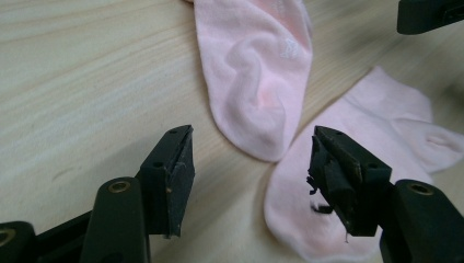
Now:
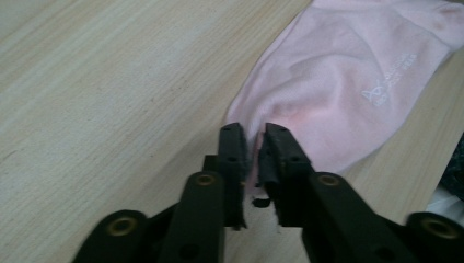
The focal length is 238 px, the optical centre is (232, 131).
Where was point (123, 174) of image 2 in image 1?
hidden
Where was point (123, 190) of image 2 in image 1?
hidden
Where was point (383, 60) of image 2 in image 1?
[398, 157]
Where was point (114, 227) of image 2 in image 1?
on the gripper
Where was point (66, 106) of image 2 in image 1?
[129, 134]
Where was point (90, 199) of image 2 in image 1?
hidden
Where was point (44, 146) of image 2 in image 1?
[100, 167]
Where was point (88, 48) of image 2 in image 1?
[159, 86]
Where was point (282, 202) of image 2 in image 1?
on the gripper
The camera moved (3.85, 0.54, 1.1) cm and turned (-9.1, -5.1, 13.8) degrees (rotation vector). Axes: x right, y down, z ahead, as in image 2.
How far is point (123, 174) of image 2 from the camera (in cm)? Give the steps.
In image 1: hidden, so can't triangulate
Depth by eye ≈ 11.2 cm
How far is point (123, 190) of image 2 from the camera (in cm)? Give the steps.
In image 1: hidden, so can't triangulate
Depth by eye ≈ 11.1 cm
